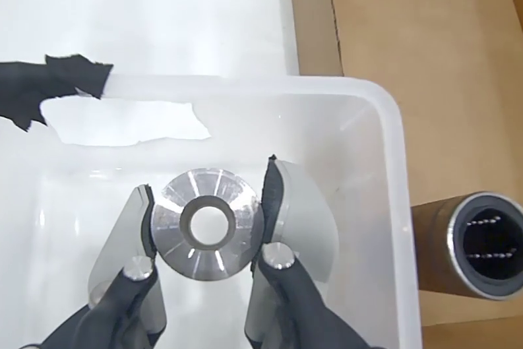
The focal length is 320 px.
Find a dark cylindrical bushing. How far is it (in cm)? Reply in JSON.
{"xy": [477, 244], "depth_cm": 16.2}
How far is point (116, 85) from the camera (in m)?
0.120
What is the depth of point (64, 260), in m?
0.198
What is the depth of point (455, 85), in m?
0.230
